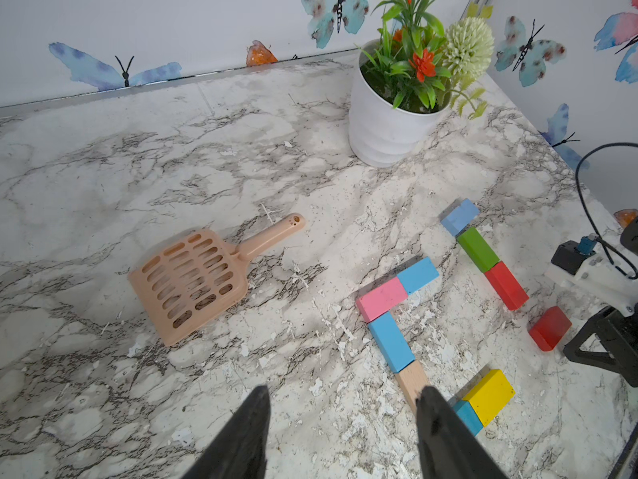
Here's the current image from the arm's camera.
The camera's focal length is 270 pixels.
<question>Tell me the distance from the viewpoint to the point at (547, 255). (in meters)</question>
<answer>~0.41 m.</answer>
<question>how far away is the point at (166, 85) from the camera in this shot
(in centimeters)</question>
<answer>~42 cm.</answer>
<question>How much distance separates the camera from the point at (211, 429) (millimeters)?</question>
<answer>~259 mm.</answer>
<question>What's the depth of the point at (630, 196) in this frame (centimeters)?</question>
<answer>~49 cm.</answer>
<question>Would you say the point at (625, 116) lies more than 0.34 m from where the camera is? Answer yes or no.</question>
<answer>Yes.</answer>
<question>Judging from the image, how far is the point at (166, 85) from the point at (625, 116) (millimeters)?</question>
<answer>~810 mm.</answer>
